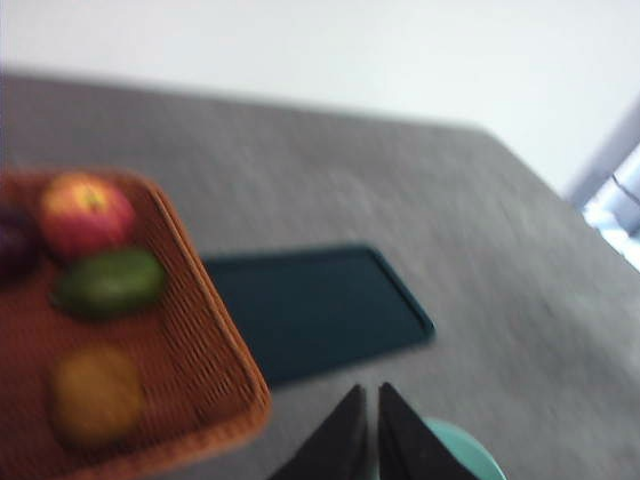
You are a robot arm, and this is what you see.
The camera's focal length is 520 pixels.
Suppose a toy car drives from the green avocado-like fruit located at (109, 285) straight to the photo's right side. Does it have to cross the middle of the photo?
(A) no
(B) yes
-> (B) yes
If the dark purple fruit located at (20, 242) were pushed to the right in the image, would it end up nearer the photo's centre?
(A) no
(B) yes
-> (B) yes
